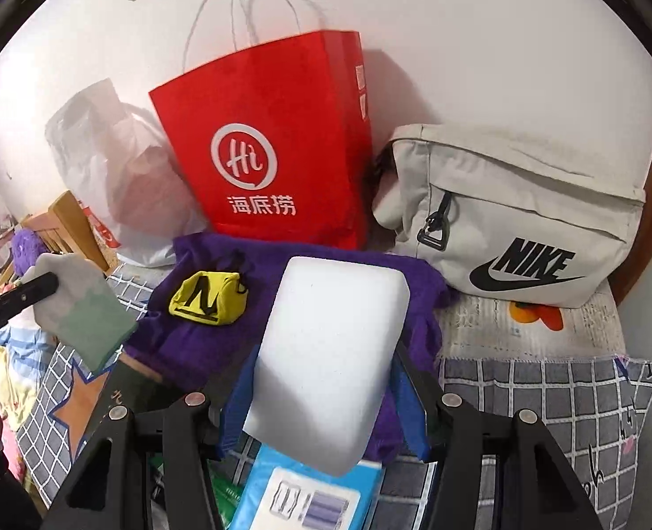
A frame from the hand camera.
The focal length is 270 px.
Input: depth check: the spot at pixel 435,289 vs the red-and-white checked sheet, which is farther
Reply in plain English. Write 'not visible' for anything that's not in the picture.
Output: not visible
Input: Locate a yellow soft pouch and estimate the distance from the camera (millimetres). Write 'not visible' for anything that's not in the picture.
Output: 210,299, 315 mm
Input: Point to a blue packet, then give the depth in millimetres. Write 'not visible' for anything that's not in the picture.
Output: 300,507, 127 mm
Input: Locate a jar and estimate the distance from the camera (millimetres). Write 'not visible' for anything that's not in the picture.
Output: not visible
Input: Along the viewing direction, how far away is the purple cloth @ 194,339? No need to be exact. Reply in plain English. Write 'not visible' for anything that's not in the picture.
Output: The estimated depth of the purple cloth @ 194,339 from the camera is 298 mm.
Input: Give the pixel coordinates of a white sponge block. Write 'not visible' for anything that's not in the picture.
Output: 331,361
